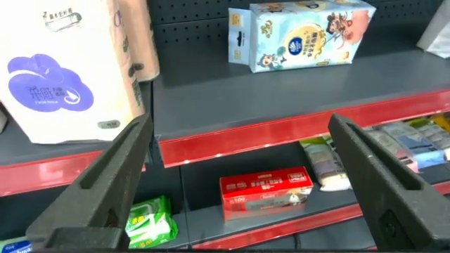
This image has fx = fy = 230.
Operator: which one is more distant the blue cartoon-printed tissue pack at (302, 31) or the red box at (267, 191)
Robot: The red box is deeper.
